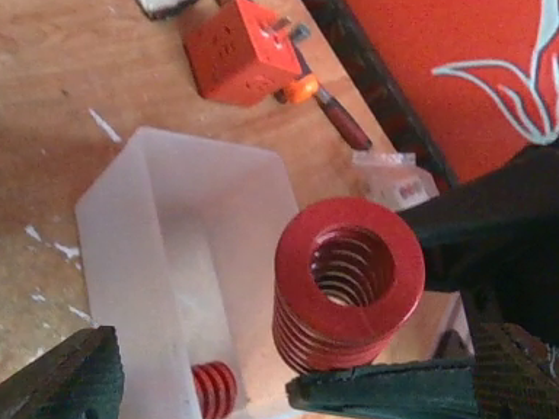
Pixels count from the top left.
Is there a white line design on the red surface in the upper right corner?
Yes, there is a white line design on the red surface there.
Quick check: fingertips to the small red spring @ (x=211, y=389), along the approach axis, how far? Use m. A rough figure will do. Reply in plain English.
The approach depth from the fingertips to the small red spring @ (x=211, y=389) is about 0.13 metres.
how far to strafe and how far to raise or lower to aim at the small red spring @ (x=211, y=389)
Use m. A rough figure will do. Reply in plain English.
Pointing the fingers straight at the small red spring @ (x=211, y=389) calls for a shift of 0.04 metres to the left and 0.16 metres down.
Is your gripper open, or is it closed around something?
Your gripper is closed around a red coiled object.
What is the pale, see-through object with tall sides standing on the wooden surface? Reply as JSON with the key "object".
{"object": "translucent plastic bin"}
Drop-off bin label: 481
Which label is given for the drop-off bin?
The drop-off bin's label is 481.
